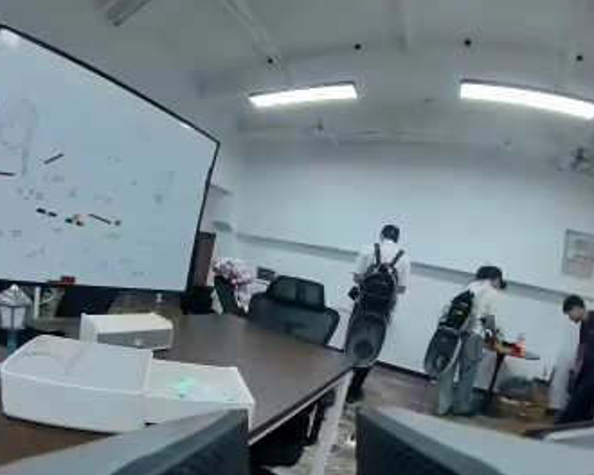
Input: ok so the spot at (x=162, y=342) and the spot at (x=386, y=193), which one is further away from the camera in this shot
Output: The spot at (x=386, y=193)
Input: Along the viewing direction, how far away is the spot at (x=114, y=197), in feet?
Output: 3.5 ft
Input: Identify the one closer to the camera: the spot at (x=476, y=182) or the spot at (x=366, y=366).
Output: The spot at (x=366, y=366)
Input: Distance between the spot at (x=499, y=179) and the spot at (x=386, y=193) please
(Unit: feet)
Output: 4.9 ft
Input: What depth would a depth sensor at the camera report for the spot at (x=499, y=179), in feet?
Output: 9.8 ft
Input: I'd like the distance from the camera to the spot at (x=308, y=276). (Unit: feet)
Output: 12.8 ft
